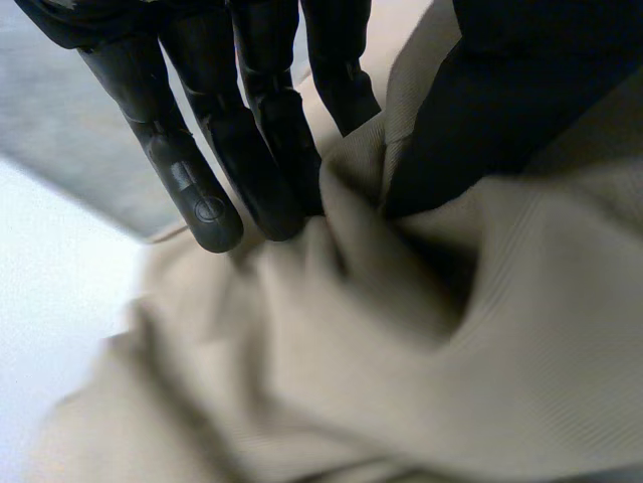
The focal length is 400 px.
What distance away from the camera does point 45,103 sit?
0.448 m

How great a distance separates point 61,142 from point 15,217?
12.8cm

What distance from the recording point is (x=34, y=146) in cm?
46.1

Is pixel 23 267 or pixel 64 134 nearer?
pixel 23 267

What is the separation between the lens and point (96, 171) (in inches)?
19.14

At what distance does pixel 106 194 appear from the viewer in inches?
19.63

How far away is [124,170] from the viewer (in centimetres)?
49.3

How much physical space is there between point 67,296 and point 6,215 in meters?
0.106

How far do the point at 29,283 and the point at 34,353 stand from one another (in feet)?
0.203

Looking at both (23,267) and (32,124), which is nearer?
(23,267)

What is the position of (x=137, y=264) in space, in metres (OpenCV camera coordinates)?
(-0.217, 0.023, 0.461)

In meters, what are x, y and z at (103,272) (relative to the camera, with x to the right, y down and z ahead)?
(-0.225, 0.028, 0.403)

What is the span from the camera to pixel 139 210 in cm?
51.5

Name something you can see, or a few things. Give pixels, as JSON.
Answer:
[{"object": "beige cloth", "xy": [452, 352]}]

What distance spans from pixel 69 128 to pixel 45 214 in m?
0.114

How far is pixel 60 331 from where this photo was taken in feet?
1.119

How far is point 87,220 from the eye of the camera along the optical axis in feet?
1.524
